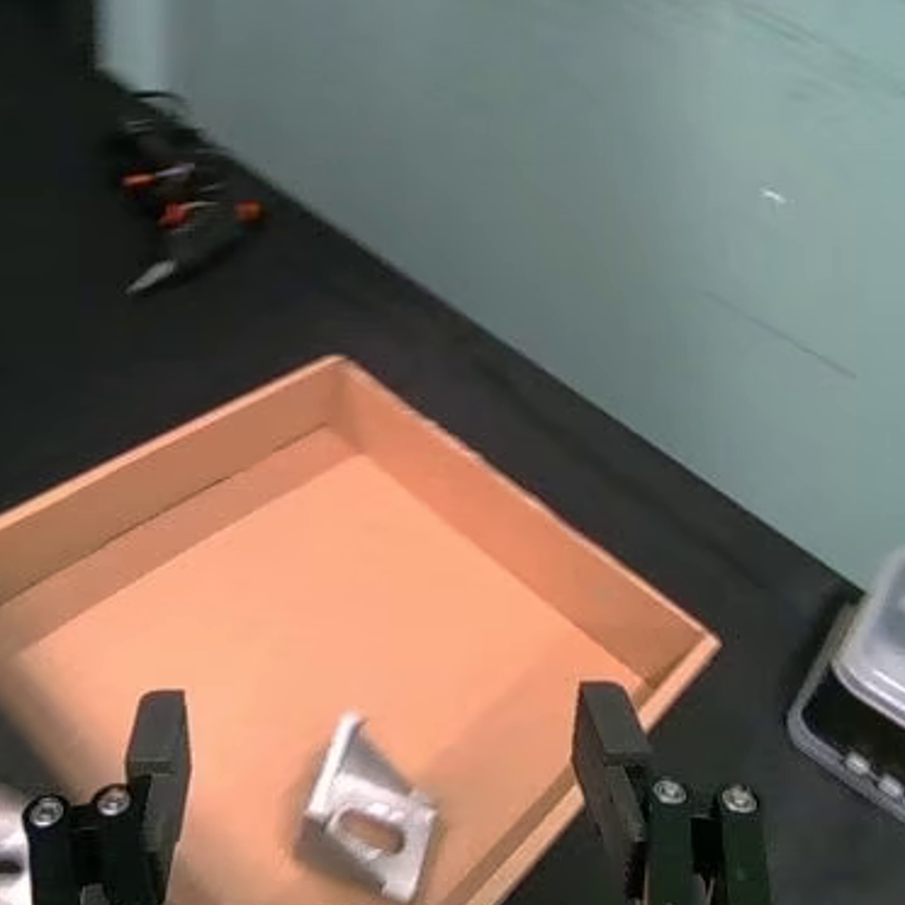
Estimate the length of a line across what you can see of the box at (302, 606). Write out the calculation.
True size ~ 20.1 cm
Endpoints: (167, 435), (519, 879)
Size in the image = sqrt((519 - 167)**2 + (879 - 435)**2) = 567 px
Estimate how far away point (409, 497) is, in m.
0.436
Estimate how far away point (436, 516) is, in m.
0.429
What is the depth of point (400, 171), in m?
0.930
